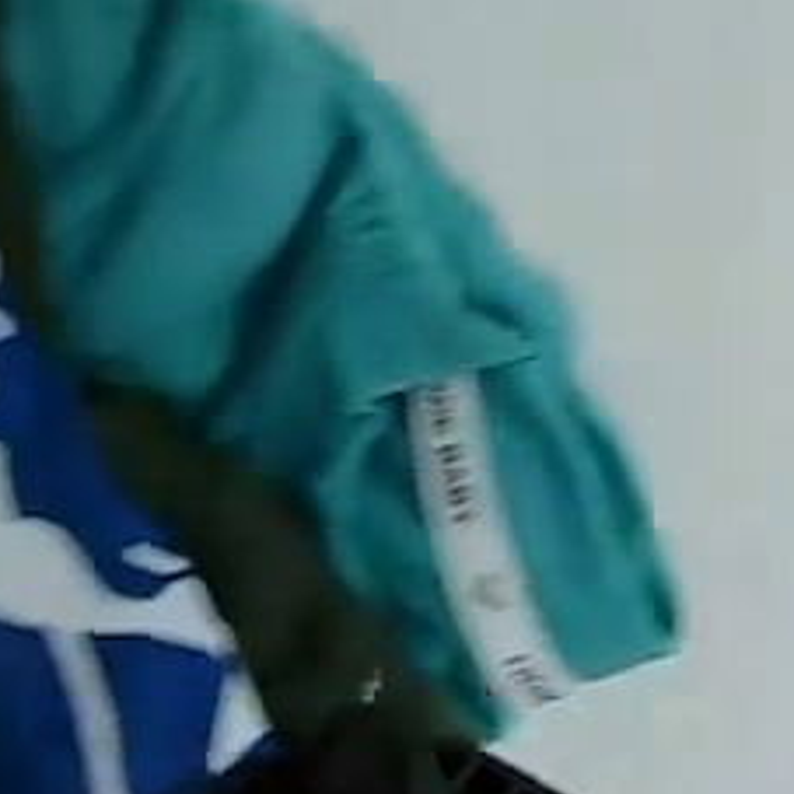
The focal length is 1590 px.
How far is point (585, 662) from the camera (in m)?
0.233
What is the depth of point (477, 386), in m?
0.233
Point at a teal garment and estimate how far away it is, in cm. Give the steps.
Position in the image: (264, 250)
Endpoints: (5, 18), (673, 630)
Span in pixels = √((673 − 5)² + (630 − 18)²) = 906 px
True span ≈ 13.6 cm
Depth = focal length × true span ÷ span in pixels = 1590 × 13.6 ÷ 906 = 23.9 cm
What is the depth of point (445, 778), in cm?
12.3
